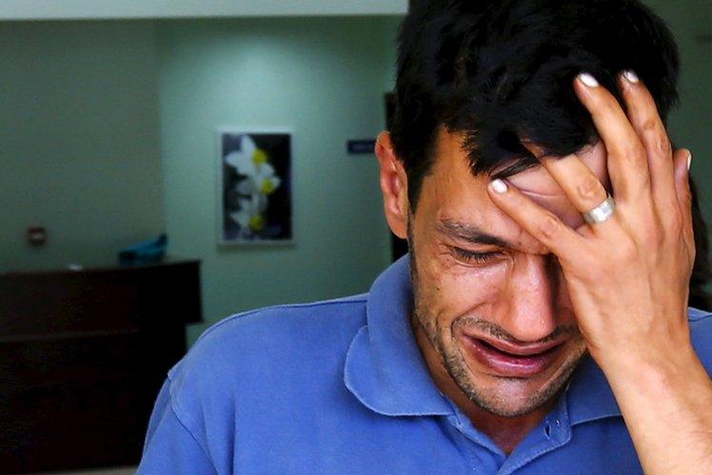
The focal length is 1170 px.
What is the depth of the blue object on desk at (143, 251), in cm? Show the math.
Edges: (118, 261), (168, 243)
Physical span ≈ 38.4 cm
Apparent span = √((168 − 118)² + (261 − 243)²) = 53 px
Distance from the camera = focal length × physical span ÷ apparent span = 1170 × 38.4 ÷ 53 = 847.7 cm
